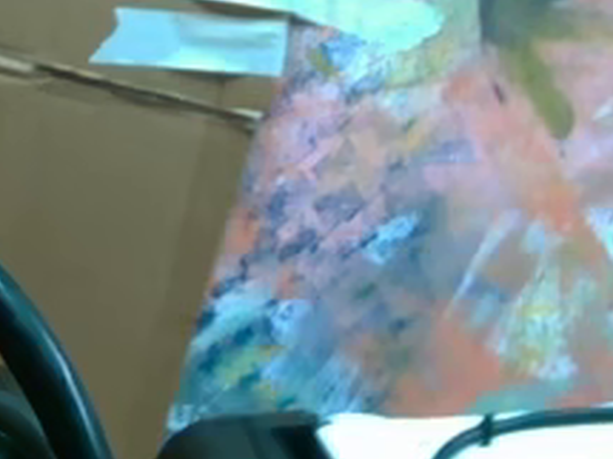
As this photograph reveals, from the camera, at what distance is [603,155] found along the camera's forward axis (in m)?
1.063

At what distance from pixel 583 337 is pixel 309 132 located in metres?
0.430

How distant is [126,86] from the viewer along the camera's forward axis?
82.6 cm

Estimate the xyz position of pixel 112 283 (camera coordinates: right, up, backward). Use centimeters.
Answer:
(-18.8, -5.2, -87.6)

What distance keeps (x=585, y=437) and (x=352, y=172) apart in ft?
1.927

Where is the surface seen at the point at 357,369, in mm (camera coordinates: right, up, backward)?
(51, -151, -1024)

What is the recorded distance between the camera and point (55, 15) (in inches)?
30.87

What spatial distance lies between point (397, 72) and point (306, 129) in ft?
0.347

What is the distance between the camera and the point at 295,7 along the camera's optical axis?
2.872 feet

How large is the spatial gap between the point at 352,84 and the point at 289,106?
66mm

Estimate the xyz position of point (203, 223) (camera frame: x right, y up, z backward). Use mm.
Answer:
(-102, 5, -897)

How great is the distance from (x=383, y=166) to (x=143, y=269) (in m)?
0.264

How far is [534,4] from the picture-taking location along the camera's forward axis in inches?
38.45

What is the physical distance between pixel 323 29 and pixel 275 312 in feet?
0.934

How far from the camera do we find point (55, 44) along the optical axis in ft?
2.593

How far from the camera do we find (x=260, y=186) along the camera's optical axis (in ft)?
3.016

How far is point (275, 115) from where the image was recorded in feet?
2.962

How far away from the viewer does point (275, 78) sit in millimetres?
882
